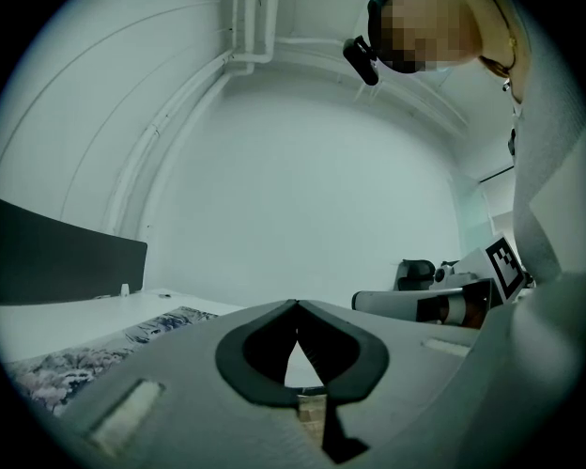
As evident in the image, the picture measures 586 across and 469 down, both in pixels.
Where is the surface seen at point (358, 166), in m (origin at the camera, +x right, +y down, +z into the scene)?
(0.560, -0.581, 1.082)

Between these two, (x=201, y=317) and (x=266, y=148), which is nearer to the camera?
(x=201, y=317)

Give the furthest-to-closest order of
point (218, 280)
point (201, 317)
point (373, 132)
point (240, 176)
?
1. point (373, 132)
2. point (240, 176)
3. point (218, 280)
4. point (201, 317)

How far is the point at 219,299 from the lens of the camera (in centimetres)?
74.0

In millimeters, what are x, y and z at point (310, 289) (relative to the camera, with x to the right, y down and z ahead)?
(108, 345, 844)

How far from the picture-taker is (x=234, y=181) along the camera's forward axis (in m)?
0.901

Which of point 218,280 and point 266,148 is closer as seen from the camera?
point 218,280

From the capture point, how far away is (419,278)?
0.857 m

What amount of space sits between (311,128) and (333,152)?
0.326 meters

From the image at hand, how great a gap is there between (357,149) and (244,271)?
4.489ft

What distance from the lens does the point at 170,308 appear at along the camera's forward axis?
453 mm

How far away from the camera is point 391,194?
1082 millimetres

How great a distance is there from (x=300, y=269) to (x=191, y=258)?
0.684 m

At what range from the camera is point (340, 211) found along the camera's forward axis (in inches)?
38.39

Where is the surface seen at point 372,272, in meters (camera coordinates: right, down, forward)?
(0.572, 0.273, 0.926)

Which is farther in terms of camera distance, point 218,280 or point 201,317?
point 218,280

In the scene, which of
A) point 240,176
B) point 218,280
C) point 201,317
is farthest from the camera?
point 240,176

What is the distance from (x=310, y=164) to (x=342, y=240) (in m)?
0.612

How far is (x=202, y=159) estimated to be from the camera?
0.898 meters

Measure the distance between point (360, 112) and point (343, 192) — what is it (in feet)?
4.094

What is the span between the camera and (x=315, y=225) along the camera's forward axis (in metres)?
0.928

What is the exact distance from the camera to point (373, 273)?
0.926 meters

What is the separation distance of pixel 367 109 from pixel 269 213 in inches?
74.30
